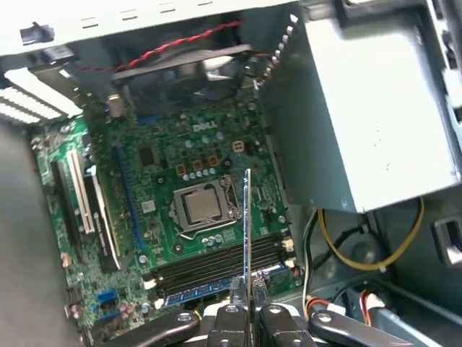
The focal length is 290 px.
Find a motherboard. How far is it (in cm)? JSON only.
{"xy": [143, 189], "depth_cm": 31.0}
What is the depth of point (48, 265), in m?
0.277
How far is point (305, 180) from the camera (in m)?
0.262
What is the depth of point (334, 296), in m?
0.318
